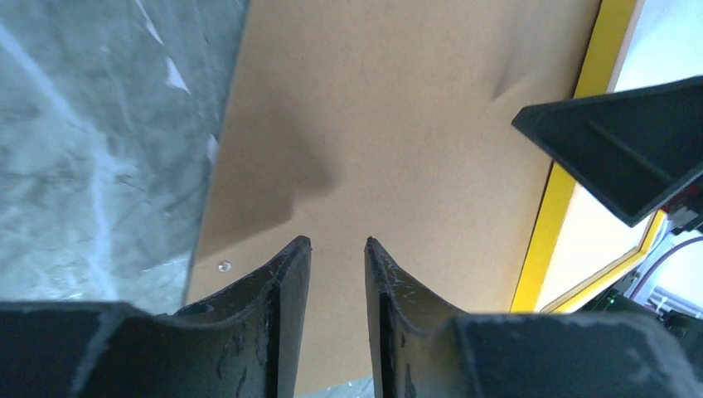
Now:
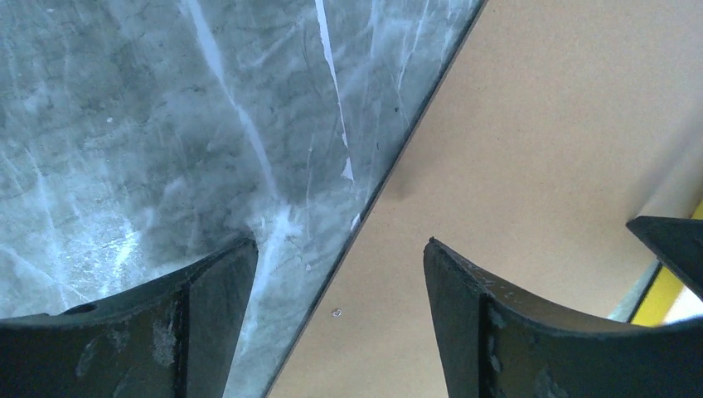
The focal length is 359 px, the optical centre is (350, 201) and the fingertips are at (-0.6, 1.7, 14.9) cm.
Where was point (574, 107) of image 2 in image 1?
out of view
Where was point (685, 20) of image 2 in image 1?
out of view
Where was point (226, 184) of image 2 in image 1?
out of view
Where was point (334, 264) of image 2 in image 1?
[201, 206]
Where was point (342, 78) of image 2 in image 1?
out of view
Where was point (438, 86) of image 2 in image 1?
out of view
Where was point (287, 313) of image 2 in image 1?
[158, 279]
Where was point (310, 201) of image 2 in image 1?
[134, 125]
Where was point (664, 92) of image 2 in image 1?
out of view
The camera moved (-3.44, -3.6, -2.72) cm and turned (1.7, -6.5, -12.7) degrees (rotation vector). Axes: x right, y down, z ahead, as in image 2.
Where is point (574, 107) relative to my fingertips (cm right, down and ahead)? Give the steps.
Match in image 1: out of view, so can't triangulate
Depth ≈ 19.2 cm
Right of the camera = (x − centre x) × depth / focal length = (574 − 350) × 19.2 / 359 = 12.0 cm
Down from the camera = (y − centre y) × depth / focal length = (107 − 201) × 19.2 / 359 = -5.0 cm
From the fingertips = (right, down, depth) − fingertips = (12.0, -5.0, 19.2) − (-0.6, 1.7, 14.9) = (12.6, -6.7, 4.3) cm
Between the fingers? no
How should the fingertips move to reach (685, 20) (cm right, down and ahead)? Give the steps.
Match in image 1: out of view, so can't triangulate
Depth ≈ 19.5 cm
Right of the camera = (x − centre x) × depth / focal length = (685 − 350) × 19.5 / 359 = 18.2 cm
Down from the camera = (y − centre y) × depth / focal length = (20 − 201) × 19.5 / 359 = -9.8 cm
From the fingertips = (right, down, depth) − fingertips = (18.2, -9.8, 19.5) − (-0.6, 1.7, 14.9) = (18.8, -11.5, 4.6) cm
Between the fingers? no
